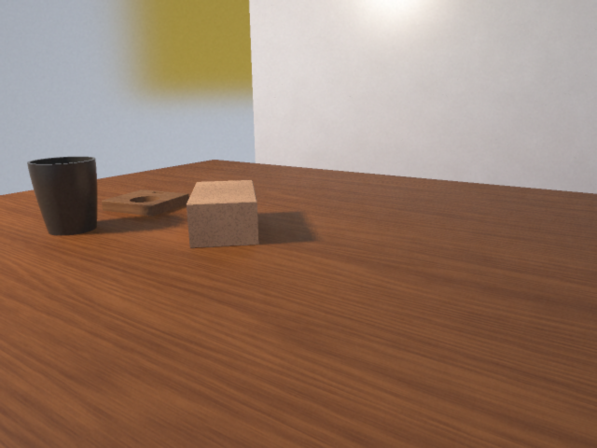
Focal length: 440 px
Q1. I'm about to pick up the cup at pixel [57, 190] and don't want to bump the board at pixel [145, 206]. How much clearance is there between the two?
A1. 1.8 inches.

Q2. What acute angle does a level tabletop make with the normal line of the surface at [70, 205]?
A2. 7°.

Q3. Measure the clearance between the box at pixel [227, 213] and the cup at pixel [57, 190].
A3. 3.8 inches.

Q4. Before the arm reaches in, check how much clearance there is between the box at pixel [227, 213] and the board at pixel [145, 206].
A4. 2.1 inches.

